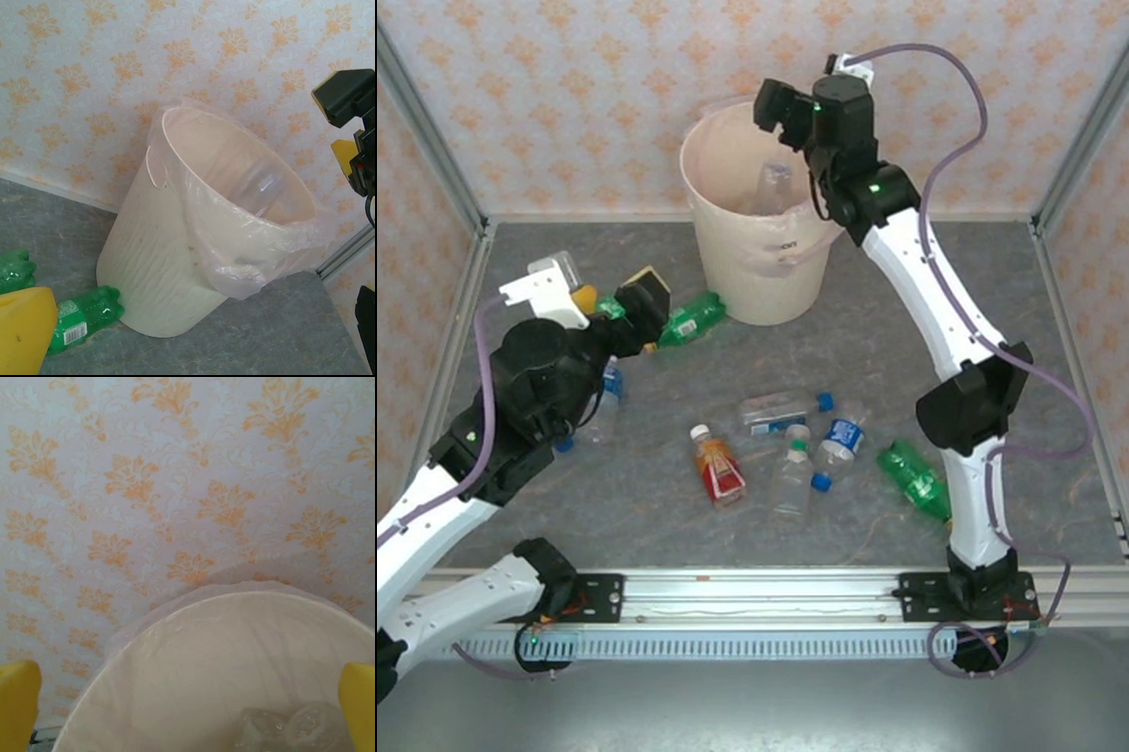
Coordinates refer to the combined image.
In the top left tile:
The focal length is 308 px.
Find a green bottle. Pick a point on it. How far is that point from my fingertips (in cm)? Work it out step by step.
Where the fingertips would meet: pixel (203, 302), depth ≈ 9.4 cm
Green bottle: pixel (83, 312), depth ≈ 40.6 cm
Forward = object depth − fingertip depth = 40.6 − 9.4 = 31.2 cm
Right of the fingertips ≈ -15.5 cm
Down from the fingertips ≈ 13.1 cm
Total distance = √(forward² + right² + down²) = √(31.2² + (-15.5)² + 13.1²) = 37.2 cm
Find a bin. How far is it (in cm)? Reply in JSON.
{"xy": [157, 274], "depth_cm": 40.9}
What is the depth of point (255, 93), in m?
0.59
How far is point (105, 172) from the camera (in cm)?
65.2
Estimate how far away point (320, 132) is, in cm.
66.9
